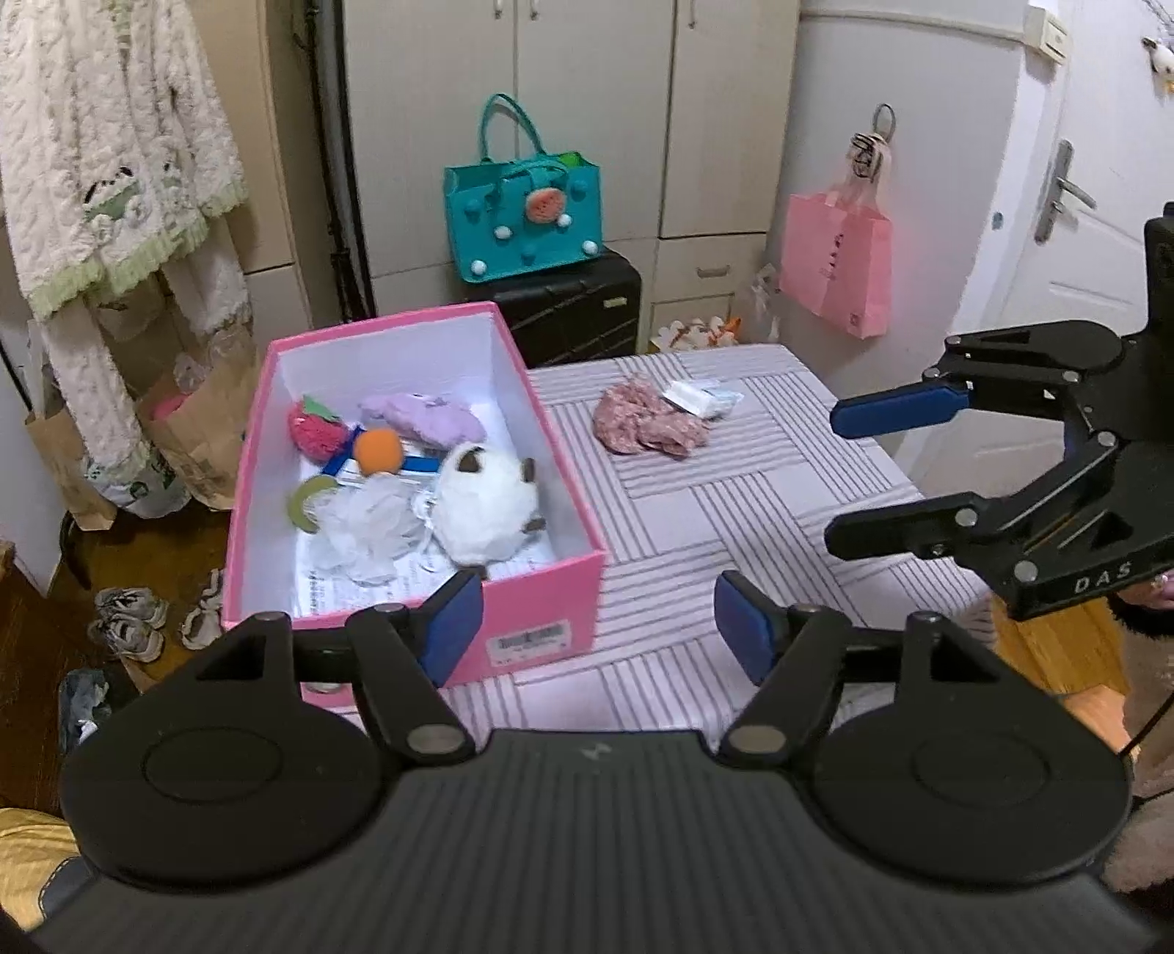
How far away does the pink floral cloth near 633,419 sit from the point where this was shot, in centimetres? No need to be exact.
48 cm.
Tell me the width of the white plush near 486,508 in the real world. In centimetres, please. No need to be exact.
7 cm.
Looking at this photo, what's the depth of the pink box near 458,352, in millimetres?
486 mm.
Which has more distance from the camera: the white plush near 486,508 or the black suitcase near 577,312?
The black suitcase.
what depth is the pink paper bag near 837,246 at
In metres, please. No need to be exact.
1.06 m.
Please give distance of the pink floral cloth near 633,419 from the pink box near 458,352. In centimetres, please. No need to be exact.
17 cm.
